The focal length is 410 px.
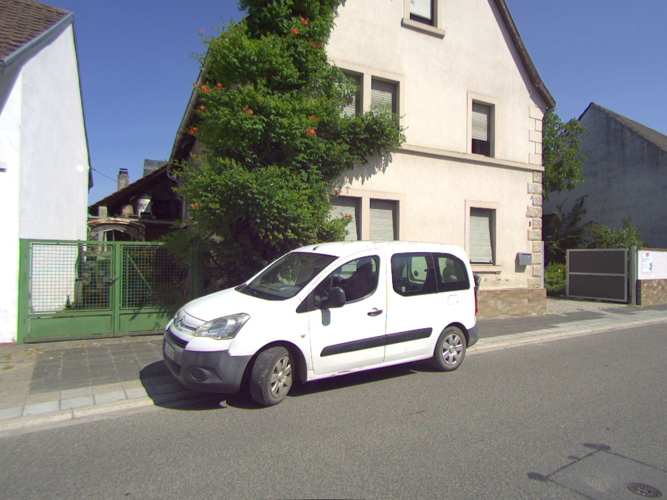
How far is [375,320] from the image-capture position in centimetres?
502

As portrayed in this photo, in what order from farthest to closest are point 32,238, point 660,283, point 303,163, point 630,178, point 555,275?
point 630,178, point 555,275, point 660,283, point 303,163, point 32,238

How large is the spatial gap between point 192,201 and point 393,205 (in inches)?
183

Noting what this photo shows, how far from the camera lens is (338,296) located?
4.71m

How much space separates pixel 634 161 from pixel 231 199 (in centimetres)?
2164

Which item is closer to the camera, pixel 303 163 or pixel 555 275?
pixel 303 163

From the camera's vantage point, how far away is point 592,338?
319 inches

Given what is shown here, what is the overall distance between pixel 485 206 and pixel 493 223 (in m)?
0.49

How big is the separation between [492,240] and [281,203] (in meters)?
6.34

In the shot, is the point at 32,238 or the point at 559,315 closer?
the point at 32,238

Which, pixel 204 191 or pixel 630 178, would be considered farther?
pixel 630 178

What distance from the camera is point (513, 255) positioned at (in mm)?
11136

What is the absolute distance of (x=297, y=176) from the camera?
7.95 m

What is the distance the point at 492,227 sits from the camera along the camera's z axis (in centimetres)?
1088

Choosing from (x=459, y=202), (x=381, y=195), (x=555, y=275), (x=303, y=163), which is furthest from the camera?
(x=555, y=275)

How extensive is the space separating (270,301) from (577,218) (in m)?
23.3

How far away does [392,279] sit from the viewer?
5.15 metres

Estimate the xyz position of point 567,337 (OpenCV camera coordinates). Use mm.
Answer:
(4586, 1645, 8116)

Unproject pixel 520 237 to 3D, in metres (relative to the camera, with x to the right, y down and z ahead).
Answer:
(5.09, -0.33, 11.29)

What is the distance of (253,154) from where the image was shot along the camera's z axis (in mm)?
7602

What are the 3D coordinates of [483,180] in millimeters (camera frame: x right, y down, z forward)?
(3871, -1721, 10694)

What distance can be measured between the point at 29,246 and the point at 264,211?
14.0ft

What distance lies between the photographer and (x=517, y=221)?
1127 cm
